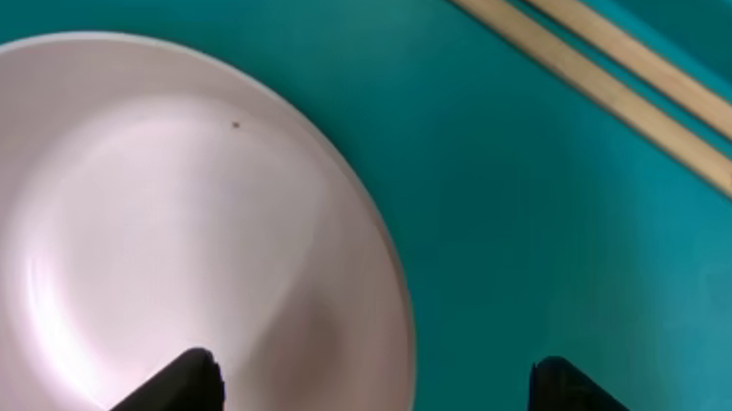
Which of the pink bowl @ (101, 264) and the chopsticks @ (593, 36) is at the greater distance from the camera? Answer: My answer is the pink bowl.
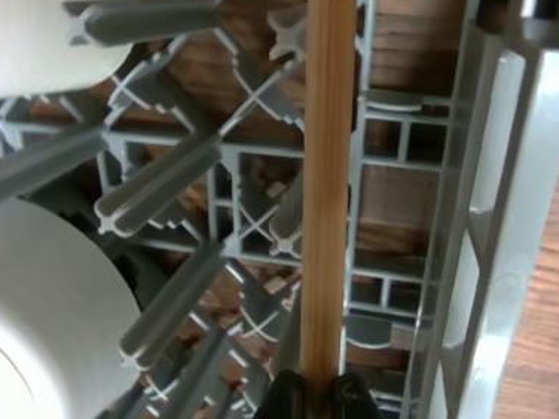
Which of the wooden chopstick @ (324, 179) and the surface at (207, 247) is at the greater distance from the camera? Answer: My answer is the surface at (207, 247).
